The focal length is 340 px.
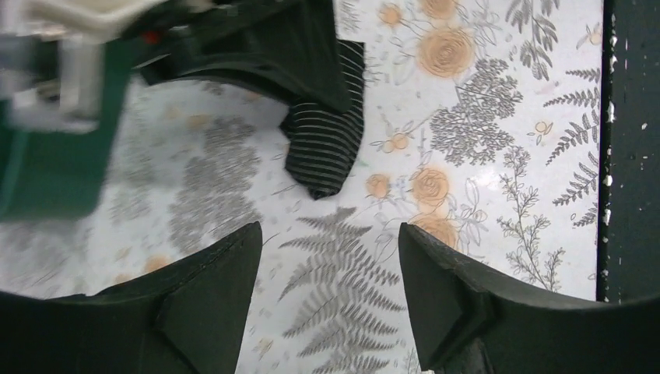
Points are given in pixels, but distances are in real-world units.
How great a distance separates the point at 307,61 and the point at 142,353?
17.6cm

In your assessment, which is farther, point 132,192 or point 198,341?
point 132,192

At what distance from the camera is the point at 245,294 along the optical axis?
0.129m

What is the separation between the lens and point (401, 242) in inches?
5.65

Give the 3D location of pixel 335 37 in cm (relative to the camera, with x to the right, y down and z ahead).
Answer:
(0.2, -9.8, 21.2)

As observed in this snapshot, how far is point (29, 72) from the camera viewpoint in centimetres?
11.3

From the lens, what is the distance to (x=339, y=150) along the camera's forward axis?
9.59 inches

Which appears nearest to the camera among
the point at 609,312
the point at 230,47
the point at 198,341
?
the point at 609,312

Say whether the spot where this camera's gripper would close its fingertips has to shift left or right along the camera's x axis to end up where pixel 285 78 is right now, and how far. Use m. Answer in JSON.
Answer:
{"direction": "left", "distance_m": 0.024}

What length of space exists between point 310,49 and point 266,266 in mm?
174

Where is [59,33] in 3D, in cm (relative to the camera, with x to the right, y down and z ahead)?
(-9.7, -5.6, 11.8)

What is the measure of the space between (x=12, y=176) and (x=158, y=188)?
100 mm

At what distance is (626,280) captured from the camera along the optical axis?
227mm

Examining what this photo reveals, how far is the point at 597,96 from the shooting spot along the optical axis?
0.237m

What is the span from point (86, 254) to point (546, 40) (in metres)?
0.439

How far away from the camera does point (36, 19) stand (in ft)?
0.373

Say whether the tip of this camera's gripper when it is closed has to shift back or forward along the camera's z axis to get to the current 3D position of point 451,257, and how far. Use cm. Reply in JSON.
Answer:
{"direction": "back", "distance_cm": 4.9}

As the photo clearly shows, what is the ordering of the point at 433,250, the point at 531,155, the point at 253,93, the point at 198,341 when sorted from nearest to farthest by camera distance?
1. the point at 198,341
2. the point at 433,250
3. the point at 531,155
4. the point at 253,93

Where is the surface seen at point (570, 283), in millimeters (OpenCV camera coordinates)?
(169, 65, 234)

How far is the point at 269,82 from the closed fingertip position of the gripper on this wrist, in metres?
0.119

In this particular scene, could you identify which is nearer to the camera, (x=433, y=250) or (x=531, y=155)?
(x=433, y=250)

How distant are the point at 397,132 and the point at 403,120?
1.0 cm

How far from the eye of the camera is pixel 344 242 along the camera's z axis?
0.269m

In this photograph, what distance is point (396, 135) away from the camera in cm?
26.5

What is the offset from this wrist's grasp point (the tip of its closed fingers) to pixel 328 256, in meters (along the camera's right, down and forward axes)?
(-0.001, 0.035, 0.122)

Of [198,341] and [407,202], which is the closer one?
[198,341]

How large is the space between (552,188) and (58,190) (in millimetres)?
395
